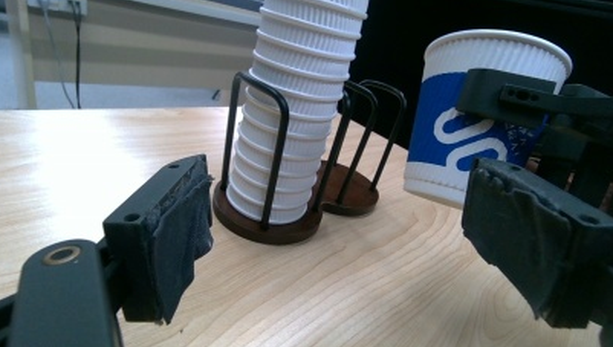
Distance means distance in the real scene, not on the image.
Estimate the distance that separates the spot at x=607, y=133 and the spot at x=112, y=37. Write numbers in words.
One thousand five hundred eighty-one millimetres.
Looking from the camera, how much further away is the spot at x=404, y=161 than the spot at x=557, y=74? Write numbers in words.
Three hundred eighty-eight millimetres.
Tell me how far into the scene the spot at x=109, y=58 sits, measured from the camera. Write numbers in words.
One thousand three hundred forty-nine millimetres.
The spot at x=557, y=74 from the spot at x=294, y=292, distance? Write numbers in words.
Two hundred eleven millimetres.
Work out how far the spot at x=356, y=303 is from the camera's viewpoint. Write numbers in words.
Two hundred fifty-two millimetres.
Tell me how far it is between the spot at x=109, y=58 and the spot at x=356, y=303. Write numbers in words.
One thousand five hundred three millimetres.
